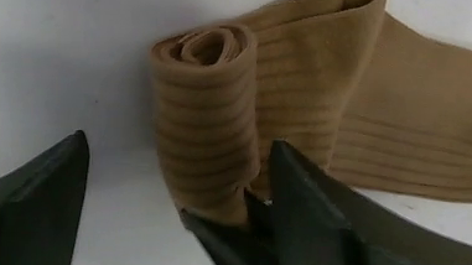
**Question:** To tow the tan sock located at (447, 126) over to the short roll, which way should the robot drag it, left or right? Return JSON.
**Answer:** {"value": "left"}

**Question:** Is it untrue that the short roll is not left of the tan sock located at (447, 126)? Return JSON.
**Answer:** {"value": "yes"}

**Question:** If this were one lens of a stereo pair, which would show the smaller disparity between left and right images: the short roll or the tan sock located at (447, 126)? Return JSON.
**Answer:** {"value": "the tan sock"}

